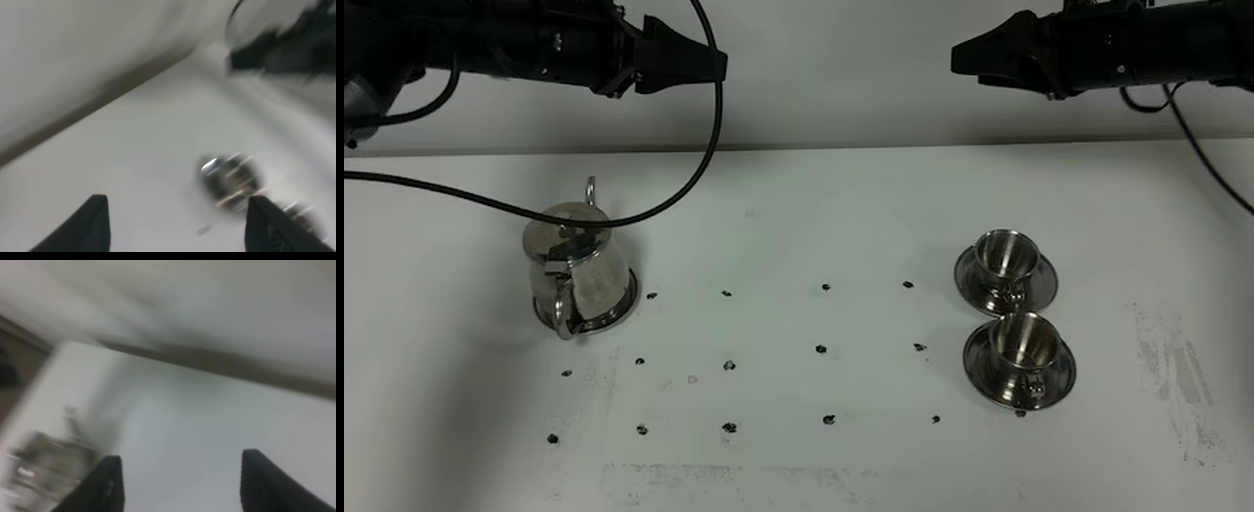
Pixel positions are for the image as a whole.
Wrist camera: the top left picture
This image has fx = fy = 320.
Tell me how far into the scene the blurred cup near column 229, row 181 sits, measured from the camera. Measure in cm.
52.5 centimetres

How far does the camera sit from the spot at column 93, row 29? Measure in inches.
14.5 inches

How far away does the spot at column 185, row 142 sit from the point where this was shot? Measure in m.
0.527 metres

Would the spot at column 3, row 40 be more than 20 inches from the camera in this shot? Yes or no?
no

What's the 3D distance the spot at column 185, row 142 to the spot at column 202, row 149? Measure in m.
0.036 metres

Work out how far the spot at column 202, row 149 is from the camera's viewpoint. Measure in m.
0.541 metres

